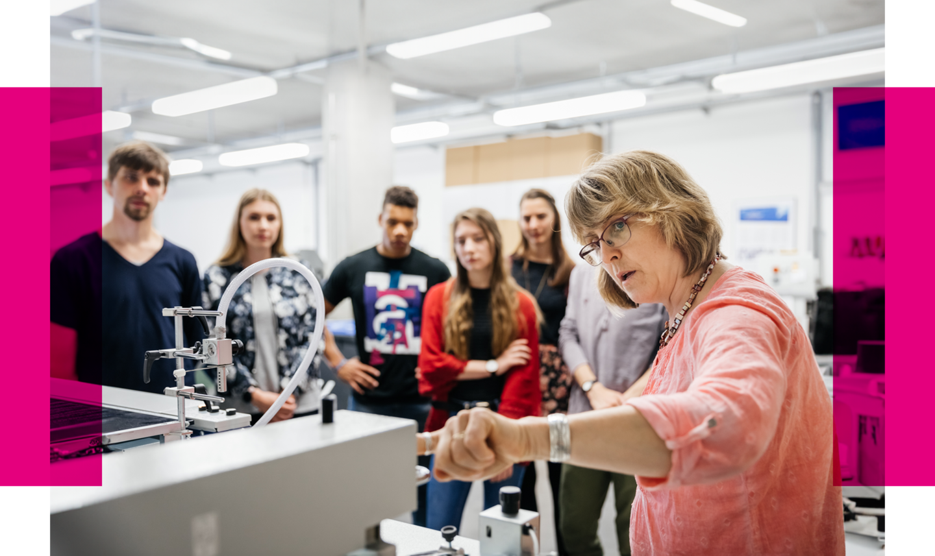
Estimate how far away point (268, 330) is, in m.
1.22
